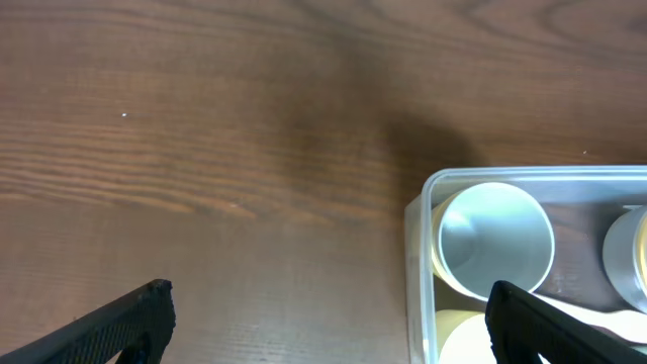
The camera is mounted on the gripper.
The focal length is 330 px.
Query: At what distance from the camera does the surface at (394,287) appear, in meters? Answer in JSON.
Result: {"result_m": 0.309}
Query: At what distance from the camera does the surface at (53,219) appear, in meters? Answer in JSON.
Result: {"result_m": 0.310}
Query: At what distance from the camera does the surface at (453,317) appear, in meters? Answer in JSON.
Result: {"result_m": 0.231}
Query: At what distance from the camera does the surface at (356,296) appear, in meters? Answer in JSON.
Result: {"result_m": 0.306}
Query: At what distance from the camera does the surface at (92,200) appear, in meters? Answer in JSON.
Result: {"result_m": 0.315}
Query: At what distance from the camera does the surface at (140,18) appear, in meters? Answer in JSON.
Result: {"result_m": 0.352}
